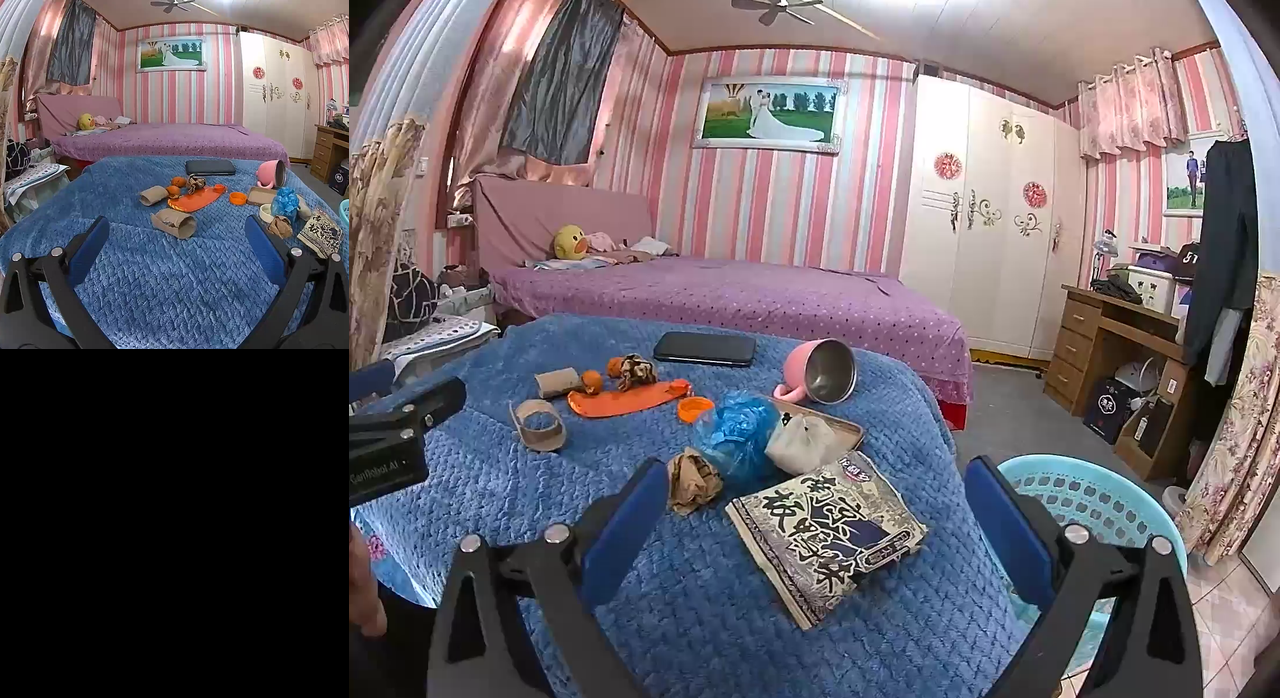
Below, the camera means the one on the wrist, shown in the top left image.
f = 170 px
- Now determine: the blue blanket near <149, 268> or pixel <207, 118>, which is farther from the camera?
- pixel <207, 118>
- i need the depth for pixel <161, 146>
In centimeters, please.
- about 115.2 cm
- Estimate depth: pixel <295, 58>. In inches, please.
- about 67.0 in
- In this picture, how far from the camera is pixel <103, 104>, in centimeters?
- about 241.2 cm
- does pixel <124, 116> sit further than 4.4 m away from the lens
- nope
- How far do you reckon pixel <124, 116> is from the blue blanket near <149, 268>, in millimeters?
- about 3282 mm
